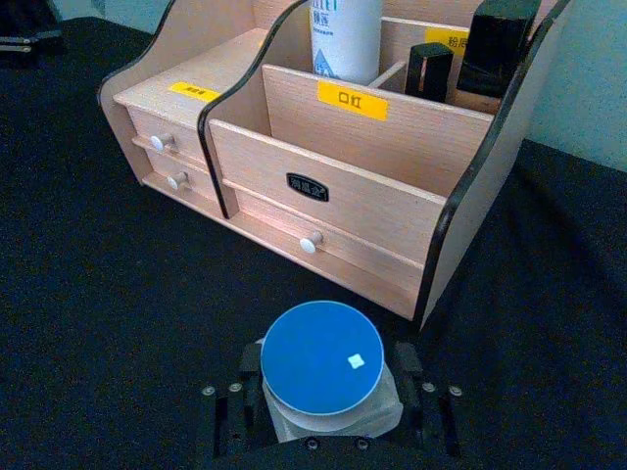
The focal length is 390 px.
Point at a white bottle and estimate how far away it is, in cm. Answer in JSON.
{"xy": [345, 24], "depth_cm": 22.5}
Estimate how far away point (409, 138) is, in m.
0.234
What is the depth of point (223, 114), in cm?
25.8
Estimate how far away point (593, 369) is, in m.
0.207
